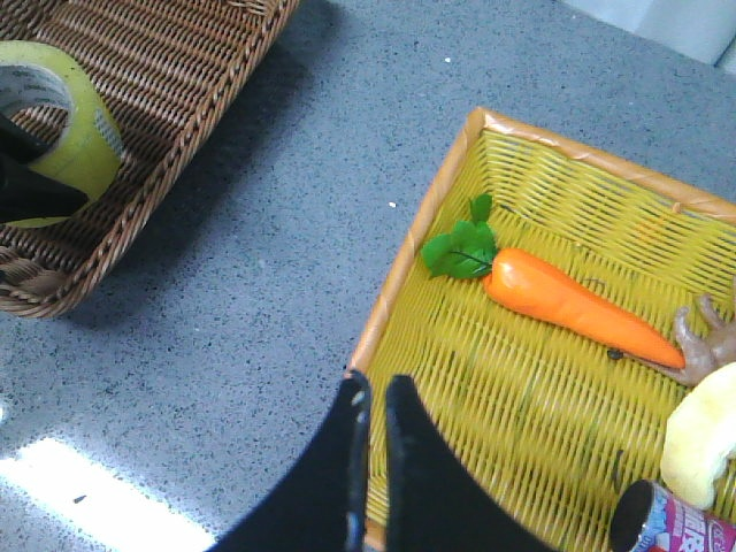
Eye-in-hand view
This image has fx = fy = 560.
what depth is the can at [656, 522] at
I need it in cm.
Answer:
30.9 centimetres
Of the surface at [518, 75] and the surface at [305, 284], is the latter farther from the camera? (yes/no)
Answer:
No
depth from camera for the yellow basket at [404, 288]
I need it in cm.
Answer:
35.1 centimetres
